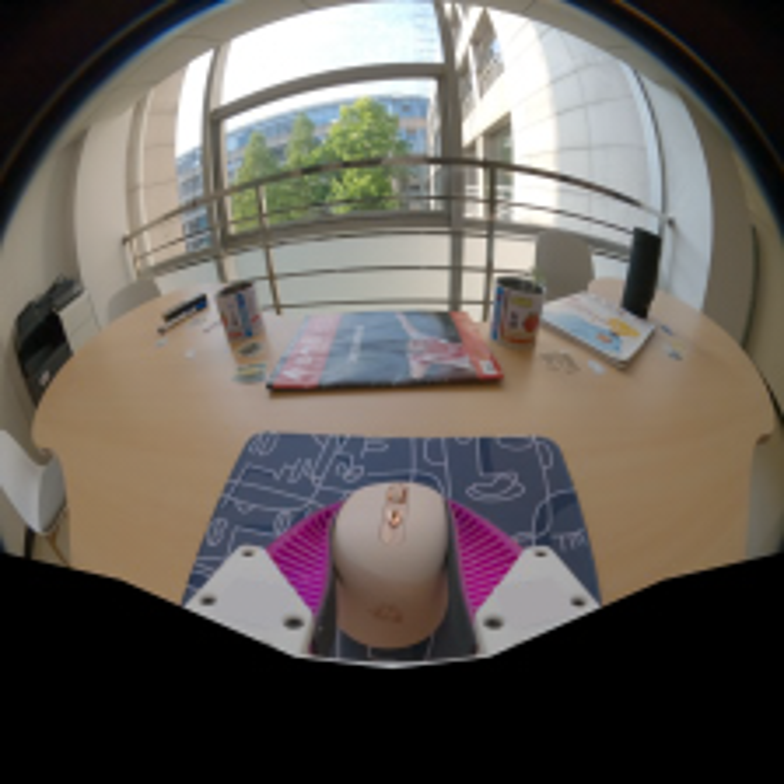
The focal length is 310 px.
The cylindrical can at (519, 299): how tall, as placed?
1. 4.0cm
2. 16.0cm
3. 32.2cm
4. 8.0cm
4
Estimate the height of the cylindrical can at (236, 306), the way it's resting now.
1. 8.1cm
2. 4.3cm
1
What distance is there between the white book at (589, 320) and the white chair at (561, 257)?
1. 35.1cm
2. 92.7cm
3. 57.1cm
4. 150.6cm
2
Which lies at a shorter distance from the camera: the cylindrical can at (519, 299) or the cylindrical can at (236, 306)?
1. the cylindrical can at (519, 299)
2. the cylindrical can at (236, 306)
1
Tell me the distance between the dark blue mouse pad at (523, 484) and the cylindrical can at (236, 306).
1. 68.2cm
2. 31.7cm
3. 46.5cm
3
